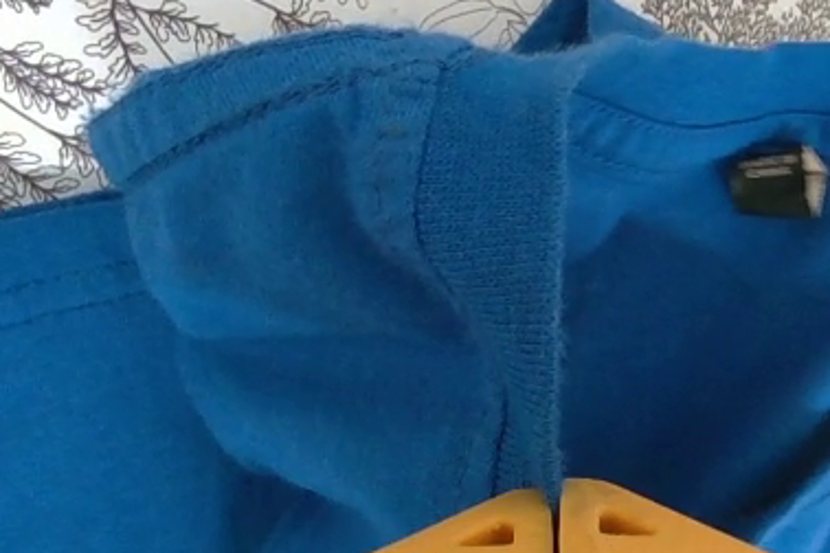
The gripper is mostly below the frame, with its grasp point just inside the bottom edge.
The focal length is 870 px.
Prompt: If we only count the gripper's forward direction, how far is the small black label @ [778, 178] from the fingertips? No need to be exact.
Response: 9 centimetres from the fingertips.

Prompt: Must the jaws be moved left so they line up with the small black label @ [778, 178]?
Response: No.

